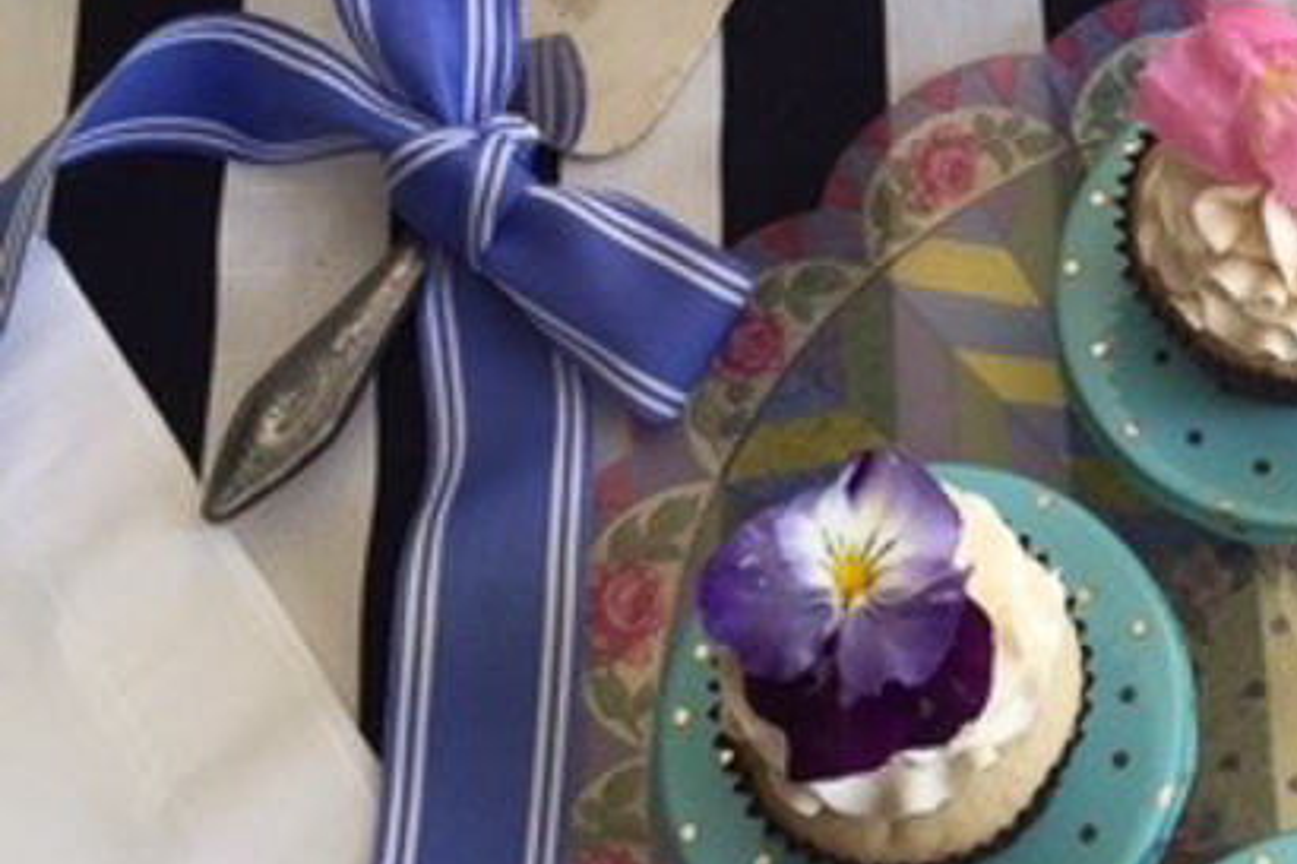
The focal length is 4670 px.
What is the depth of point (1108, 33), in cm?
97.4
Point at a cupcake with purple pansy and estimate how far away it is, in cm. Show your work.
Position in the image: (893, 669)
Endpoints: (817, 485), (969, 852)
Size in pixels = sqrt((969 - 817)**2 + (852 - 485)**2) = 397 px
Actual size ~ 7.0 cm
Distance = focal length * actual size / size in pixels = 4670 * 7.0 / 397 = 82.3 cm
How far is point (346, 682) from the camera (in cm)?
91.0
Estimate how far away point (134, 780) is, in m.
0.889
